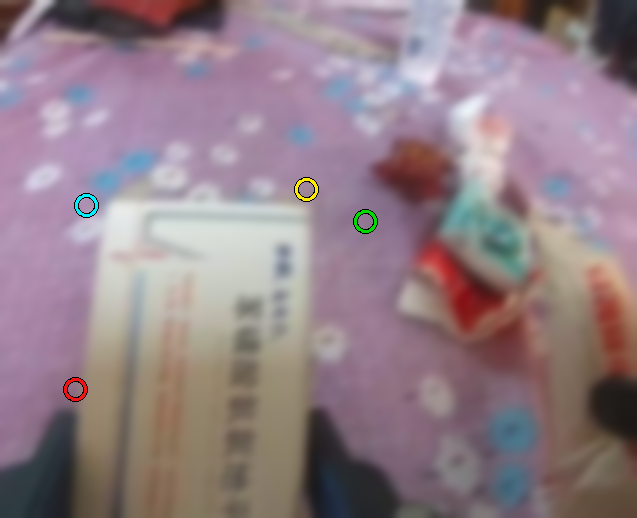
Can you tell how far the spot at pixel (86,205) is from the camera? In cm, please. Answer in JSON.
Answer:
{"value_cm": 26.0}
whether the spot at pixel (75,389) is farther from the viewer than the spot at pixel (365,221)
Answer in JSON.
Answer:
{"value": false}
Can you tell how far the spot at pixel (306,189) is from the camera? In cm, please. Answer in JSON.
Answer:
{"value_cm": 31.1}
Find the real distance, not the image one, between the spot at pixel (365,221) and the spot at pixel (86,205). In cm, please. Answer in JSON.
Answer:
{"value_cm": 16.6}
